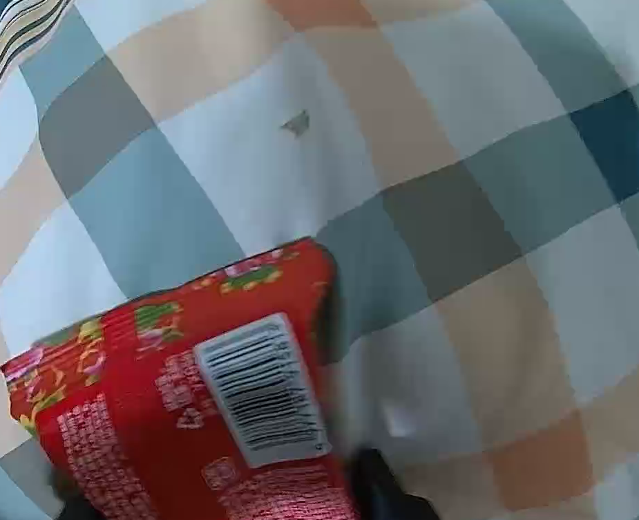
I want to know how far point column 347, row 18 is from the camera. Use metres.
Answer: 0.097 metres
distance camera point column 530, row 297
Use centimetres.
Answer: 9.6 centimetres
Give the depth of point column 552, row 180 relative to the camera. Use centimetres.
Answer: 10.0 centimetres
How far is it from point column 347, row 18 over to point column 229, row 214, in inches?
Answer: 2.4 inches
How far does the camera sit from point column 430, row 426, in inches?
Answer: 3.7 inches
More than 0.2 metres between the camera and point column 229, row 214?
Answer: No
